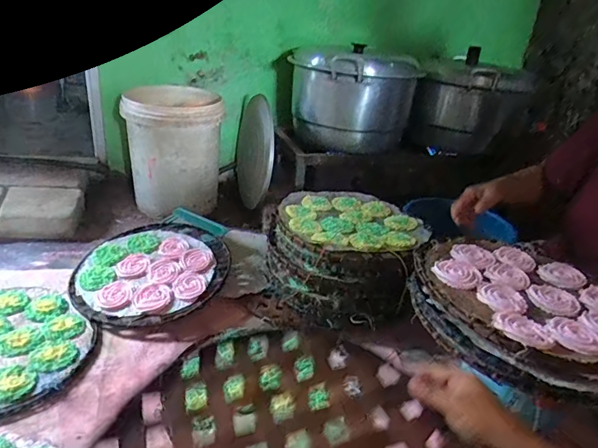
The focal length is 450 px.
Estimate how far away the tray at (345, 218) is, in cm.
112.7
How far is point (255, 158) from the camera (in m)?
1.461
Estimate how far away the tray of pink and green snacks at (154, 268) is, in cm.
109.6
